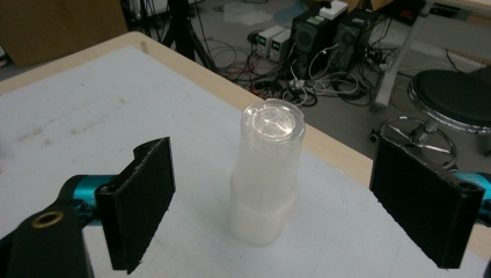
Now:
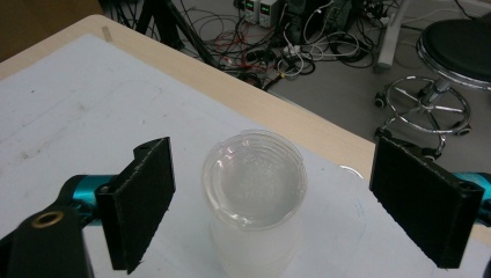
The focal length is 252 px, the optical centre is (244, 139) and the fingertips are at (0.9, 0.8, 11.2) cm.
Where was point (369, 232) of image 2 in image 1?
[351, 215]
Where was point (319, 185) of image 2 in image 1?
[312, 178]
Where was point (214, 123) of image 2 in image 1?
[230, 123]
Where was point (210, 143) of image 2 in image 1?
[226, 138]
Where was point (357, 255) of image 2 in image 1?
[339, 231]
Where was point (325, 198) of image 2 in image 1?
[317, 188]
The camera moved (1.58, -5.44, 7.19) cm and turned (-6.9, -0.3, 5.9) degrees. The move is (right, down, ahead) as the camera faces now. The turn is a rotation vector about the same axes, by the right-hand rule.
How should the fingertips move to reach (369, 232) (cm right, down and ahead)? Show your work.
Same point in image 1: (351, 215)
Lens distortion: small
Corrected for the turn = (351, 215) rotated by (6.9, 0.3, -5.9) degrees = (355, 172)
Disparity in y = 172 - 232 = -60 px
Pixels from centre = 172 - 139 = 33 px
Depth = (focal length × move down - pixels from centre × move ahead) / disparity = (252 × (-5.44) - 33 × 7.19) / (-60) = (-1370.88 - 237.27) / (-60) = -1608.15 / (-60) = 26.8 cm
Right of the camera ≈ 13.5 cm
Down from the camera ≈ 10.0 cm
From the fingertips = (right, down, depth) - fingertips = (13.5, 10.0, 26.8) - (0.9, 0.8, 11.2) = (12.6, 9.2, 15.6) cm
Between the fingers? no
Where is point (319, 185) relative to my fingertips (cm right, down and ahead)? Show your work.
Same point in image 1: (312, 178)
Lens distortion: small
Corrected for the turn = (312, 178) rotated by (6.9, 0.3, -5.9) degrees = (315, 140)
Disparity in y = 140 - 185 = -45 px
Pixels from centre = 140 - 139 = 1 px
Depth = (focal length × move down - pixels from centre × move ahead) / disparity = (252 × (-5.44) - 1 × 7.19) / (-45) = (-1370.88 - 7.19) / (-45) = -1378.07 / (-45) = 30.6 cm
Right of the camera = (x - centre x) × depth / focal length = (319 - 244) × 30.6 / 252 = 9.1 cm
Down from the camera = (y - centre y) × depth / focal length = (185 - 139) × 30.6 / 252 = 5.6 cm
From the fingertips = (right, down, depth) - fingertips = (9.1, 5.6, 30.6) - (0.9, 0.8, 11.2) = (8.2, 4.8, 19.4) cm
Between the fingers? no
